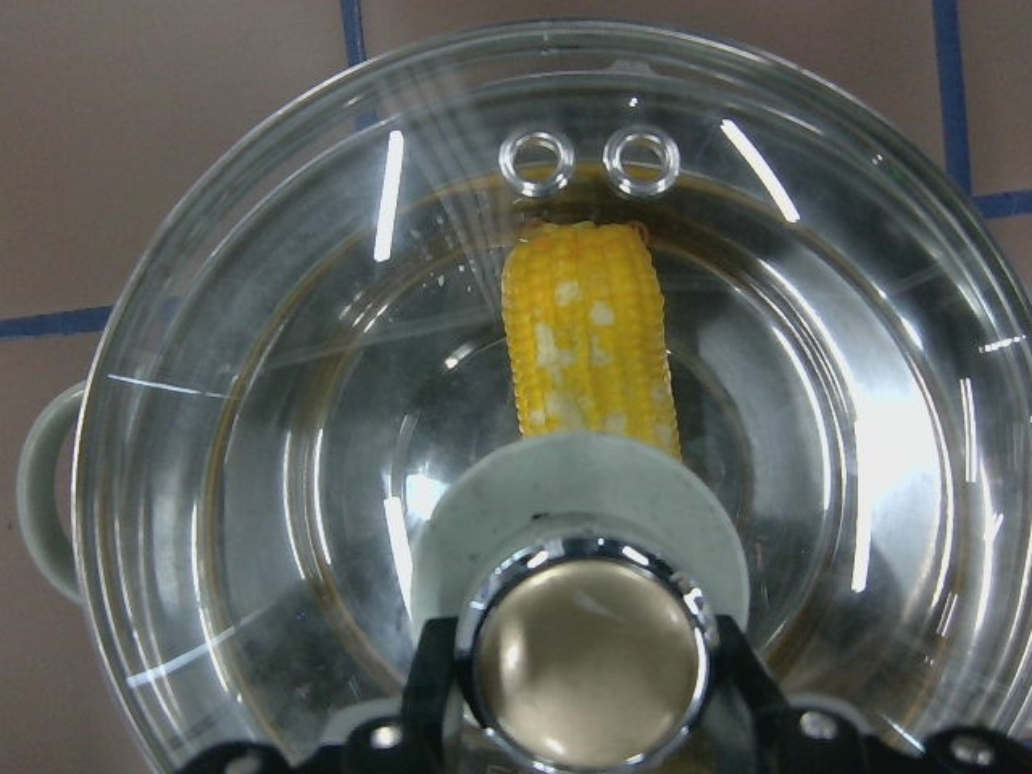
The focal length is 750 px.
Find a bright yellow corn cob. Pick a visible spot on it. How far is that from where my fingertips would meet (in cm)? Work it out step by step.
Where the fingertips would meet: at (574, 657), depth: about 16.0 cm
Bright yellow corn cob: at (582, 299), depth: about 22.2 cm
Forward = object depth - fingertip depth = 22.2 - 16.0 = 6.2 cm
Right of the fingertips: about 0.7 cm
Down from the fingertips: about -8.4 cm
Straight-line distance = sqrt(forward^2 + right^2 + down^2) = sqrt(6.2^2 + 0.7^2 + (-8.4)^2) = 10.5 cm
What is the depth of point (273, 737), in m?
0.211
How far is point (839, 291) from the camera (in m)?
0.210
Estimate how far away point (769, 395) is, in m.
0.265
